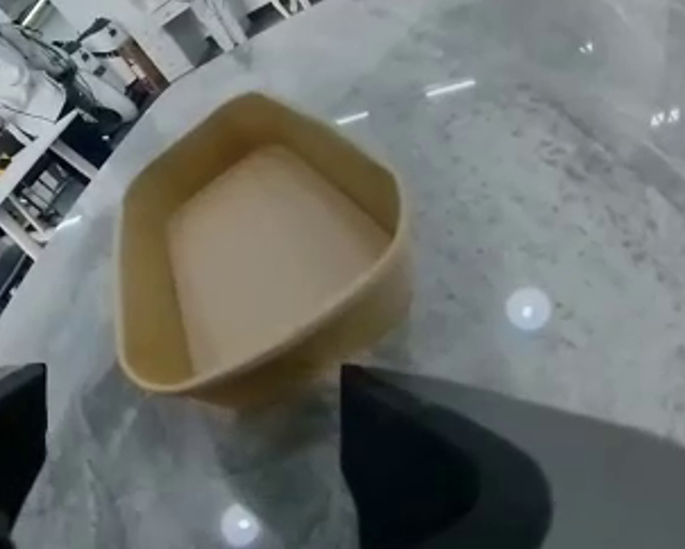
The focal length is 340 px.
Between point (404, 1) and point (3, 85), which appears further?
point (3, 85)

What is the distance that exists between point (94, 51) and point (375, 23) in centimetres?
382.0

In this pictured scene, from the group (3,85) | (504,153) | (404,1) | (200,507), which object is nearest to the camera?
(200,507)

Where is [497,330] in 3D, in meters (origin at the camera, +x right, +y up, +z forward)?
(0.056, -0.020, 0.132)

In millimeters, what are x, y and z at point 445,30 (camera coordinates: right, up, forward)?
(87, 163, 220)

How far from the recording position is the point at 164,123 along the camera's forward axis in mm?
341

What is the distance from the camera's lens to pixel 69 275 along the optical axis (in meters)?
0.24

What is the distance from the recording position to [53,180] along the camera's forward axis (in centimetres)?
276.3

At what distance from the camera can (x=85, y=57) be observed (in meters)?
2.28

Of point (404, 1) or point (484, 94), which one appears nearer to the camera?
point (484, 94)

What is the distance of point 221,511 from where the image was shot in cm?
12.6

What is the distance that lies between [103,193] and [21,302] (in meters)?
0.15

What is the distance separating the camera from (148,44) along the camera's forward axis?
8.090 ft

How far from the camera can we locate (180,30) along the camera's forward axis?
254.7 centimetres

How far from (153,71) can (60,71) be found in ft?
7.56

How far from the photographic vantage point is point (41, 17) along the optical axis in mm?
2999

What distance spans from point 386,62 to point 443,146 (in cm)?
10.2

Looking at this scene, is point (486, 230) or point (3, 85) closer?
point (486, 230)

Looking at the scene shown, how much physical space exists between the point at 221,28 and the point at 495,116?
9.058ft

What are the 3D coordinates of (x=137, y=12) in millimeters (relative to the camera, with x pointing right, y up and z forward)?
(-1890, 2728, 2429)

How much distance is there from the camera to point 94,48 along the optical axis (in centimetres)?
235.2

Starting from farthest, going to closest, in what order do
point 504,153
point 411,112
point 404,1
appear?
point 404,1 > point 411,112 > point 504,153
